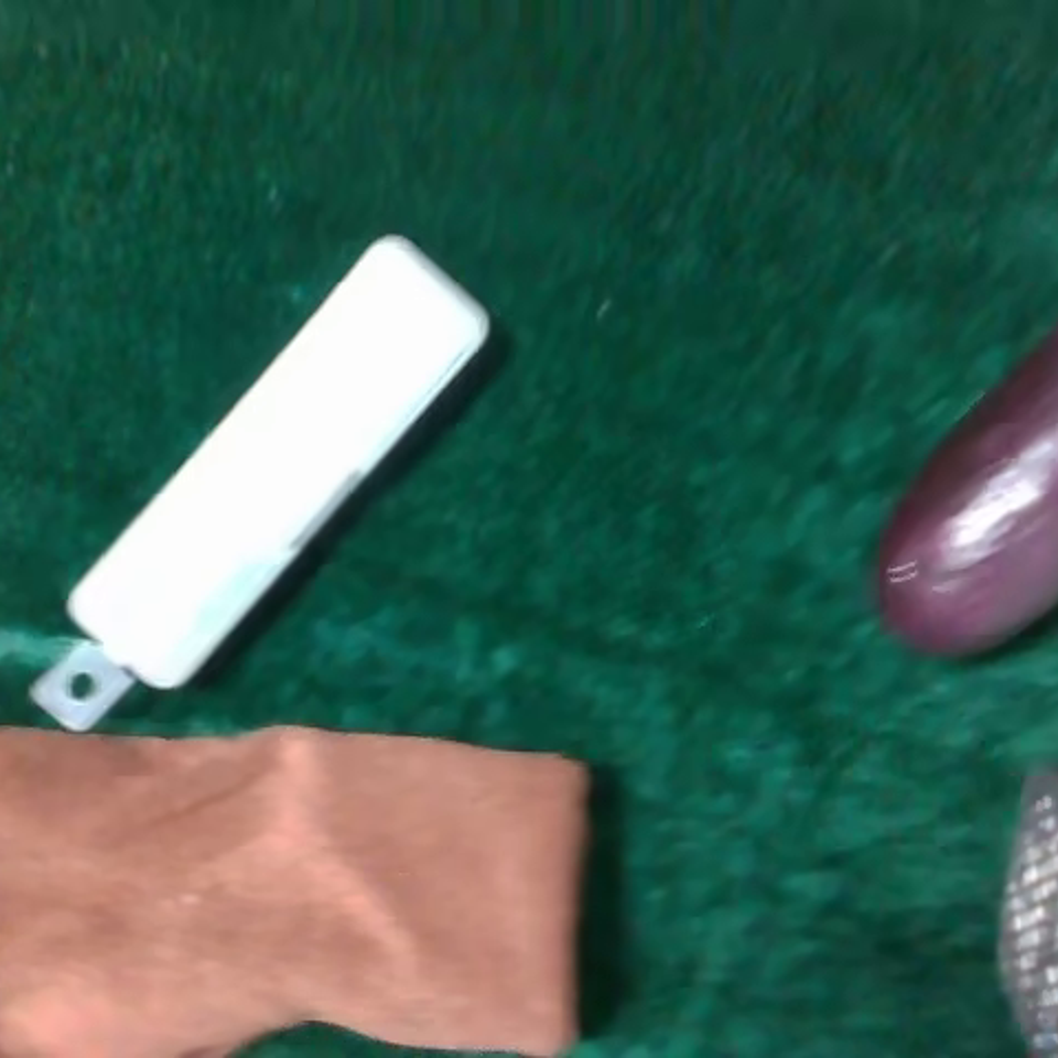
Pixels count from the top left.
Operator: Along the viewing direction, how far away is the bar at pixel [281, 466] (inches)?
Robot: Approx. 13.1 in
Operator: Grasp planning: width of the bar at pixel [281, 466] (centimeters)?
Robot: Approx. 3.6 cm
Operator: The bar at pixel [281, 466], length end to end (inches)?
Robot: Approx. 5.9 in
